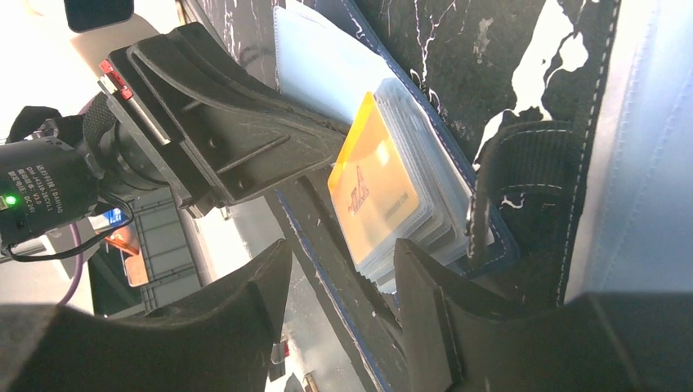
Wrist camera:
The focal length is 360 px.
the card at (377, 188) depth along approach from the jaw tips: 2.3 centimetres
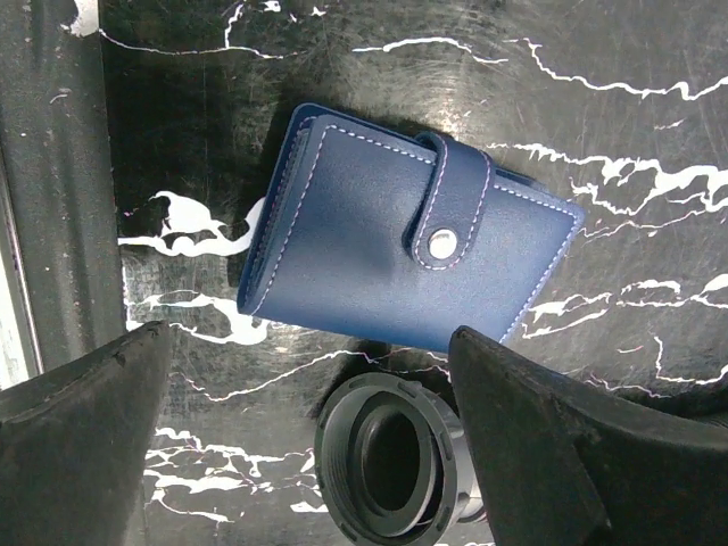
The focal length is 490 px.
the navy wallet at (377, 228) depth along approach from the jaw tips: 3.0 centimetres
